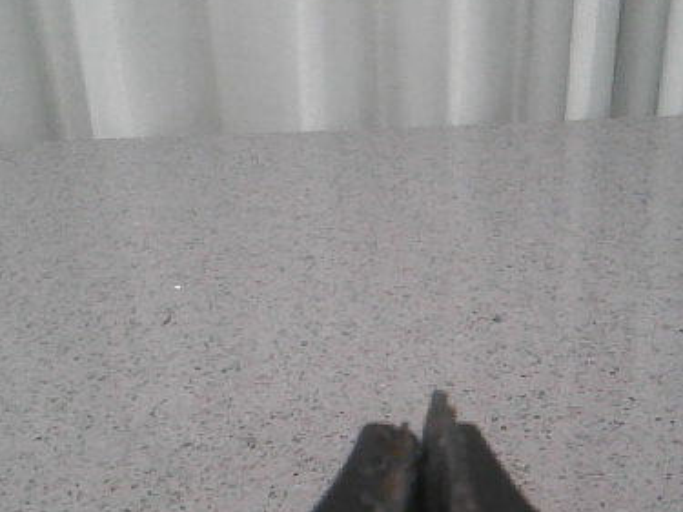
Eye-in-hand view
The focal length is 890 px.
Which is further off, point x=90, y=228 or point x=498, y=467?
Answer:
point x=90, y=228
Tell me which of point x=334, y=345 and point x=419, y=501 sits nearer to the lens.
Answer:
point x=419, y=501
Who is nearer to the camera, point x=157, y=376 or point x=428, y=90?
Answer:
point x=157, y=376
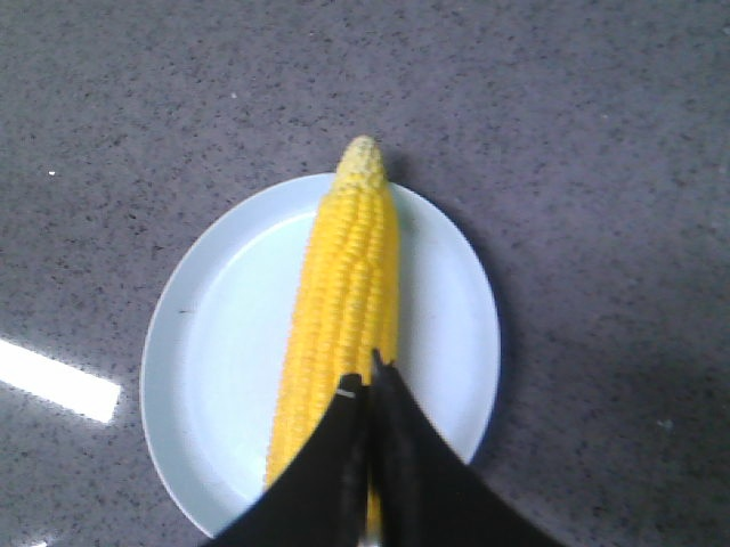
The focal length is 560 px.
Which is further off, point x=92, y=418 or point x=390, y=203?
Answer:
point x=92, y=418
Tell me which of point x=163, y=295 and point x=184, y=155 sits nearer to the lens.
Answer:
point x=163, y=295
Who is nearer to the camera, point x=495, y=274 or point x=395, y=447?
Answer:
point x=395, y=447
